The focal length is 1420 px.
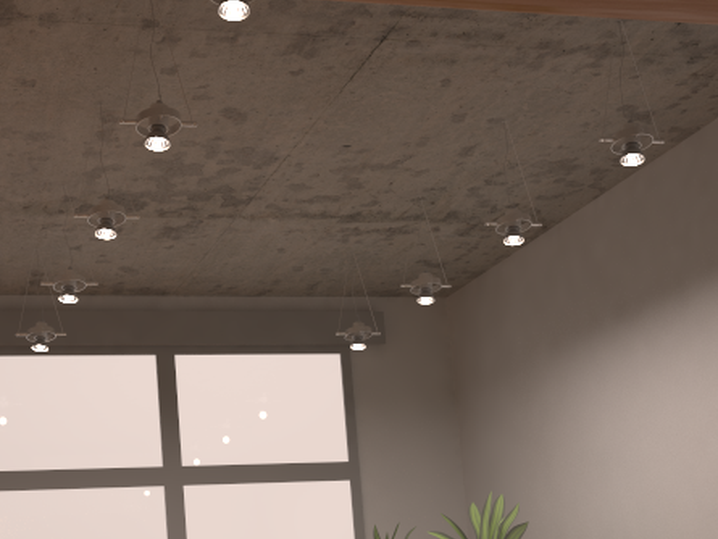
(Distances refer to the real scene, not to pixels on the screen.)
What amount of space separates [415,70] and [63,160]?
141 centimetres

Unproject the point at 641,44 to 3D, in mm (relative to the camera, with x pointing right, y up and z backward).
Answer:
(929, 728, -5055)

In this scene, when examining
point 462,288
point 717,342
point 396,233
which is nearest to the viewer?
point 717,342

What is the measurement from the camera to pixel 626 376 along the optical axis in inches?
248

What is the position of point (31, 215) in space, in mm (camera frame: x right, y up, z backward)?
(-1389, 234, -6069)

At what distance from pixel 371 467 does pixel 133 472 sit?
4.30 feet

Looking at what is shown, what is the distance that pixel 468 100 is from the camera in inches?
211

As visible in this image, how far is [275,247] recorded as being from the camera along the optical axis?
6.85 metres

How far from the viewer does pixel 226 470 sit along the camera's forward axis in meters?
7.31

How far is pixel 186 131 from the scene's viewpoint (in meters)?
5.36

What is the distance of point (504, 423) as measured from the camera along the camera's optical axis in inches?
290

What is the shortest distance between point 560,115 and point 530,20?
2.86ft

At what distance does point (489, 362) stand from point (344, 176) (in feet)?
6.25

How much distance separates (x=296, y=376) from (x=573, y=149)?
7.44 feet

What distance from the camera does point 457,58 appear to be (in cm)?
500

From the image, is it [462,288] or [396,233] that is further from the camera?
[462,288]

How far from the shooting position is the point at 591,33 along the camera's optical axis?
16.2 ft

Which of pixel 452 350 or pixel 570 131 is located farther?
pixel 452 350

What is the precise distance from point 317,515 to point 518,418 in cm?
117

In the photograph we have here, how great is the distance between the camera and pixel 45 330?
6330 mm

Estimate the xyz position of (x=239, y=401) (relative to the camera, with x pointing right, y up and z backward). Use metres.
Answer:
(-0.62, -0.68, -7.46)

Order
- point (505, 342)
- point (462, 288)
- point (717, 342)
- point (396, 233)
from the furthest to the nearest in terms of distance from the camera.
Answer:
point (462, 288)
point (505, 342)
point (396, 233)
point (717, 342)

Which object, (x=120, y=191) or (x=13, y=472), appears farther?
(x=13, y=472)
